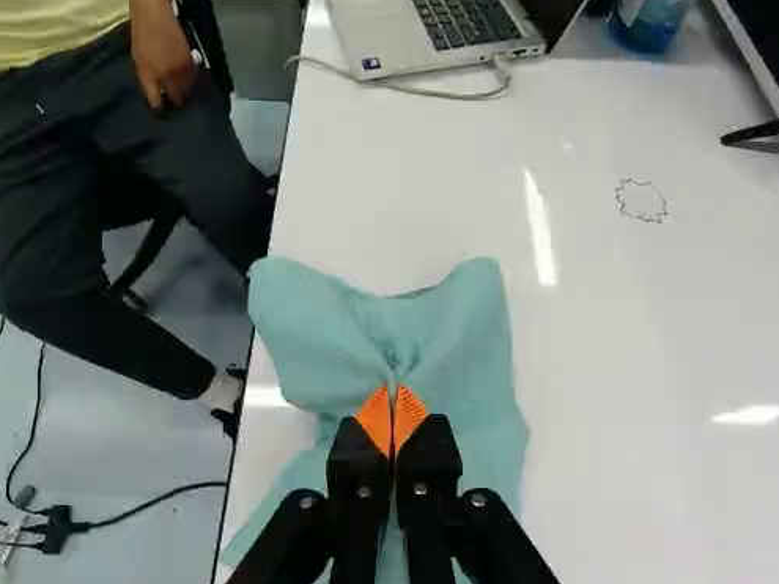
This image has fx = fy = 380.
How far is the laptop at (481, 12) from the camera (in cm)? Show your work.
Real size ≈ 27.5 cm
Endpoints: (331, 12), (578, 12)
Size in pixels = 578 − 331 = 247 px
Depth = focal length × real size ÷ size in pixels = 380 × 27.5 ÷ 247 = 42.3 cm
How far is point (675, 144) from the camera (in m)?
0.38
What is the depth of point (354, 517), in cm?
11.8
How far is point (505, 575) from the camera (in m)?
0.10
